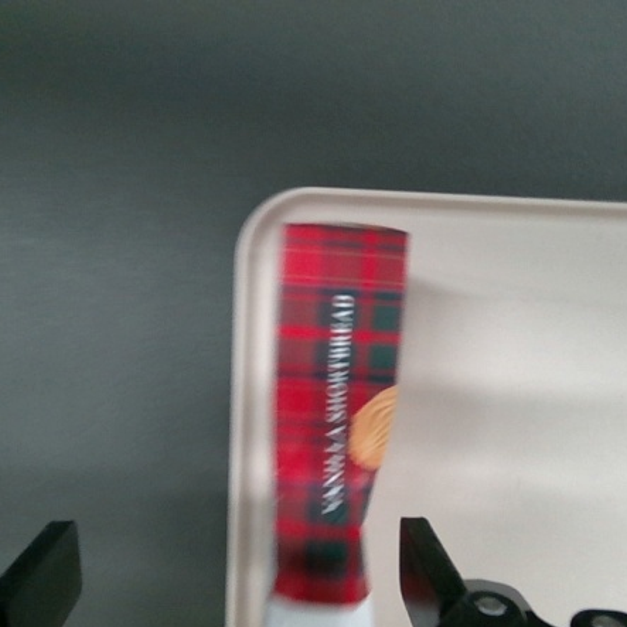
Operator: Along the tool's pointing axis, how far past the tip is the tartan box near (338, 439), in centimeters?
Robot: Roughly 0.8 cm.
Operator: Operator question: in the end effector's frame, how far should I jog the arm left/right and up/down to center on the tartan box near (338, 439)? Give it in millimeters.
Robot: Shift 31 mm to the right and 23 mm up.
